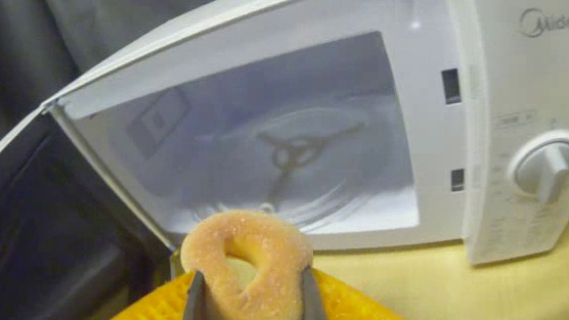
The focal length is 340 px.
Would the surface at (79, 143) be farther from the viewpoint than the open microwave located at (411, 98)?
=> yes
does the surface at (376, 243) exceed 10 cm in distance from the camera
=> yes
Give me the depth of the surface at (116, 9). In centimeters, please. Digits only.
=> 56.9
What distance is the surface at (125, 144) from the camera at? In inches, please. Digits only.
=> 11.4
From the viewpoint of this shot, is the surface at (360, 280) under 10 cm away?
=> no
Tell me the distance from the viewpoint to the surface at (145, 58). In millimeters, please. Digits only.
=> 188
